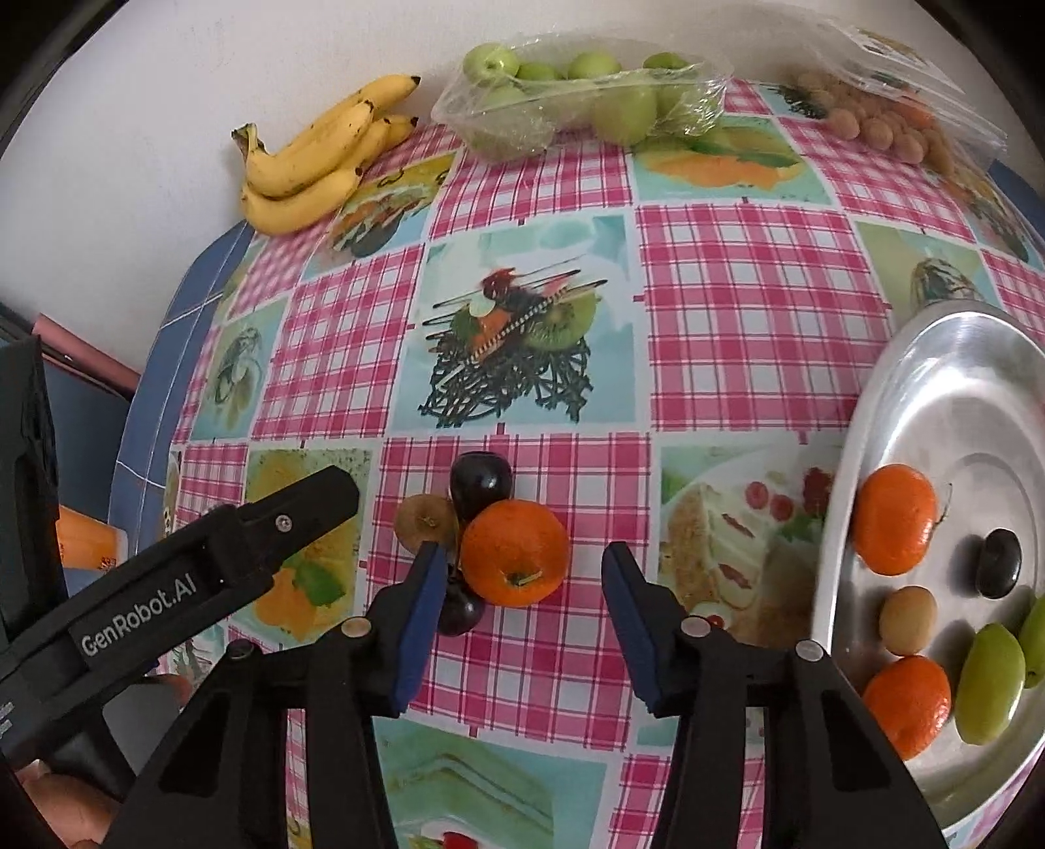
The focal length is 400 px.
What's the camera depth reading for the brown kiwi-like fruit @ column 426, row 517, in m? Digits only.

0.144

How much is the width of the orange @ column 513, row 546, in m? Digits only.

0.036

Depth reading at the orange @ column 513, row 546, in m? Digits only.

0.123

